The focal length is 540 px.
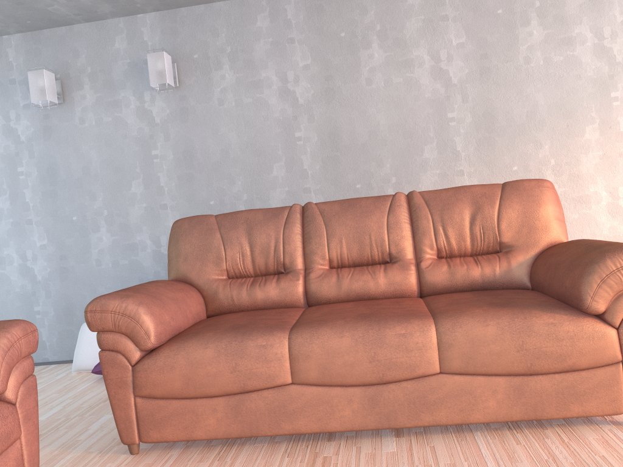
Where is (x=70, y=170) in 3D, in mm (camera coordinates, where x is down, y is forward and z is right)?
(-465, 3980, -1775)

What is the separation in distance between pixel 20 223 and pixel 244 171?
1757 millimetres

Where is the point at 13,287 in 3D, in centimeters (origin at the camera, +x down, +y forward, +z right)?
(41, 406, -225)

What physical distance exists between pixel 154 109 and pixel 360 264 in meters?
2.08

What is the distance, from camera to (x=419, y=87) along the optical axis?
3.67 metres

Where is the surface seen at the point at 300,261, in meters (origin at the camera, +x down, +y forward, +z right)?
(0.14, 2.75, -0.05)

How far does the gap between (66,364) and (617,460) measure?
3595mm

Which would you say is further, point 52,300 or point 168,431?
point 52,300

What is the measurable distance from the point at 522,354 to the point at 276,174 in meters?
2.28

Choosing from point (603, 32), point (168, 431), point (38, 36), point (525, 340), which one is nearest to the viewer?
point (525, 340)

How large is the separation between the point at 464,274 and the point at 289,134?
176cm

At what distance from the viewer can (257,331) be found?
215 centimetres

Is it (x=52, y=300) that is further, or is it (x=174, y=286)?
(x=52, y=300)

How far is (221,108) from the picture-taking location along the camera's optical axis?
3833 mm

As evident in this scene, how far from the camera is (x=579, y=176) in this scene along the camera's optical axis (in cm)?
357

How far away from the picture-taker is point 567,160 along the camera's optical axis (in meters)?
3.58

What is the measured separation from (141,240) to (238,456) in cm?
226

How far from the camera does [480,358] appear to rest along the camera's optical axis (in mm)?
1963

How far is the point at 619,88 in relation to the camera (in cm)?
353

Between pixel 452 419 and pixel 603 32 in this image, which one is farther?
pixel 603 32

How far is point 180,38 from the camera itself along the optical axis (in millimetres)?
3849

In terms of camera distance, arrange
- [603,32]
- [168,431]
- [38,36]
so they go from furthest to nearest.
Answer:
1. [38,36]
2. [603,32]
3. [168,431]

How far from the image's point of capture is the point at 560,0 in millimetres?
3550
